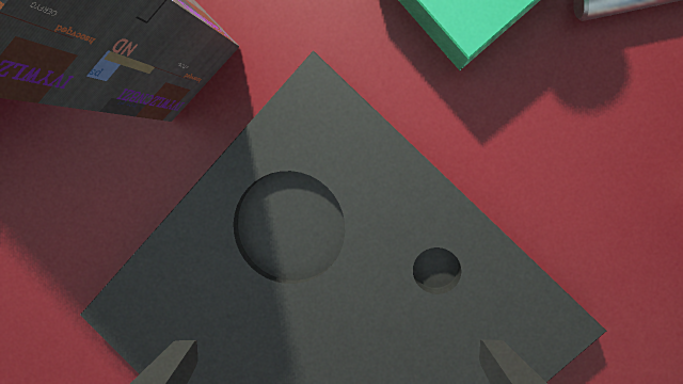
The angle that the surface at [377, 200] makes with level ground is 0°.
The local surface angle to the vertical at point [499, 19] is 89°.
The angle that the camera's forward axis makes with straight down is 9°.
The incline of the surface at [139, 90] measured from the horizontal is 90°.
